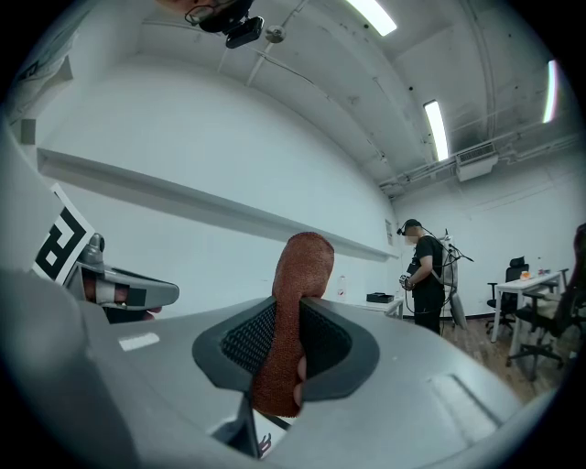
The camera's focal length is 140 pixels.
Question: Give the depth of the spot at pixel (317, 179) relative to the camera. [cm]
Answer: 143 centimeters

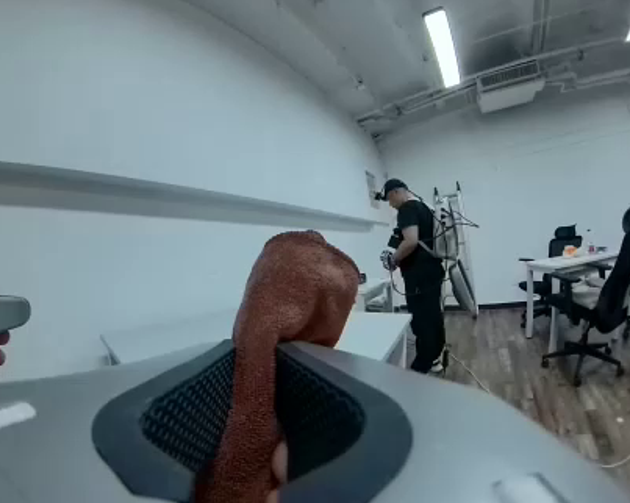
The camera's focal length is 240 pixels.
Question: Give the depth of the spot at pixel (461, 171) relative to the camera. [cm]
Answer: 321 centimeters

